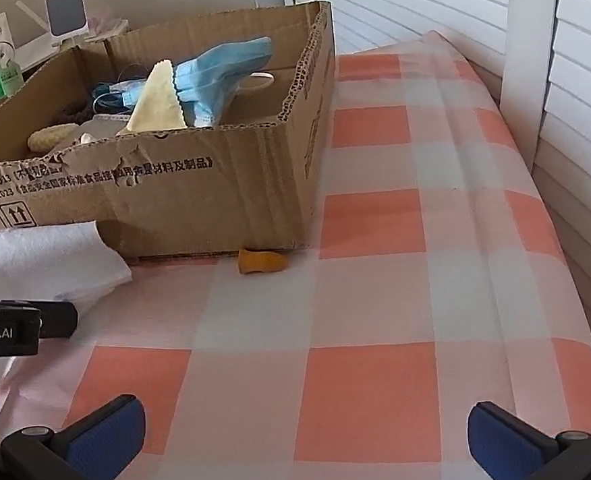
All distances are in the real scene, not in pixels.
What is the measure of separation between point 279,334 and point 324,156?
145 millimetres

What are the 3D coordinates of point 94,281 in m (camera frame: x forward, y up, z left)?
(0.252, -0.021, 0.107)

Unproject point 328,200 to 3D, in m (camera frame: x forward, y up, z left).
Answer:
(0.291, 0.023, -0.019)

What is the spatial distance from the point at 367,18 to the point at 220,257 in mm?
534

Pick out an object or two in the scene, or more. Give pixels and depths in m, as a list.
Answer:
- box (191, 202): 0.240 m

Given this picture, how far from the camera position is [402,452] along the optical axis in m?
0.169

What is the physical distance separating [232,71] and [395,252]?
17.3cm

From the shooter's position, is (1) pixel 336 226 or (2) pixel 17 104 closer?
(1) pixel 336 226

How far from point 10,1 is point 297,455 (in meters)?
1.030

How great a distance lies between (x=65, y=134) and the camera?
1.170 ft

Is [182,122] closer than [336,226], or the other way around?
[336,226]

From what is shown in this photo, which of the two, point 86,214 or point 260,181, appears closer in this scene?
point 260,181

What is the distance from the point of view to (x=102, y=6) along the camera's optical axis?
895mm

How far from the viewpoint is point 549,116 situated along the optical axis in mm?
330

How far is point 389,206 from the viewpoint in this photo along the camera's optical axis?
279mm

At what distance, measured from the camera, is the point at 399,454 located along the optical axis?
16.9 centimetres

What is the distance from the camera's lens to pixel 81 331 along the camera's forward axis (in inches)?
9.54

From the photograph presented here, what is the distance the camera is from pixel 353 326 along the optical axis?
0.219 m
